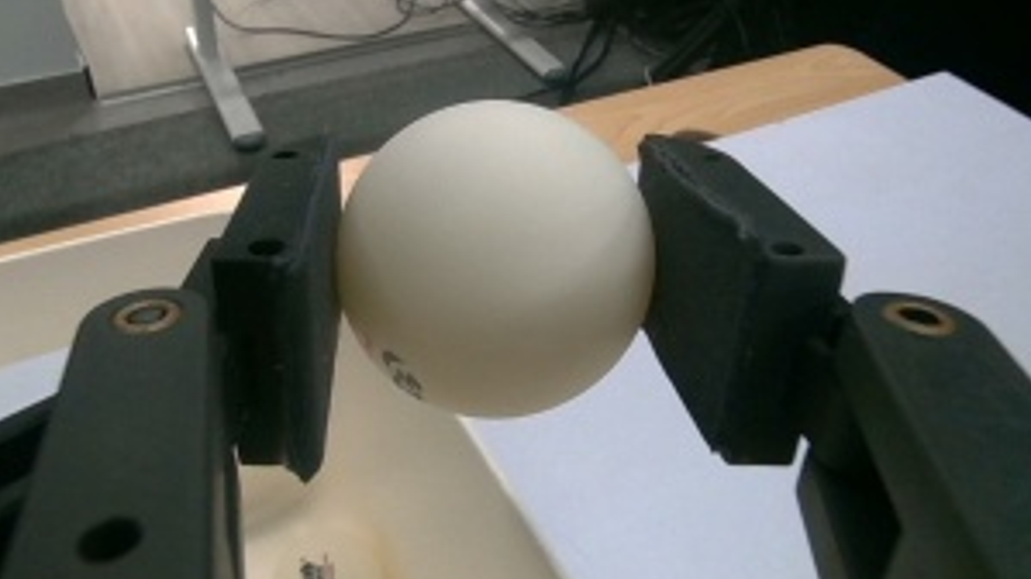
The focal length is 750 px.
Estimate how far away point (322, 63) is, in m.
1.91
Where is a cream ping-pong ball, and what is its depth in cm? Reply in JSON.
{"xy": [494, 263], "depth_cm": 9.9}
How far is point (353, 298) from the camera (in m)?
0.11
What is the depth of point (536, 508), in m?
0.31
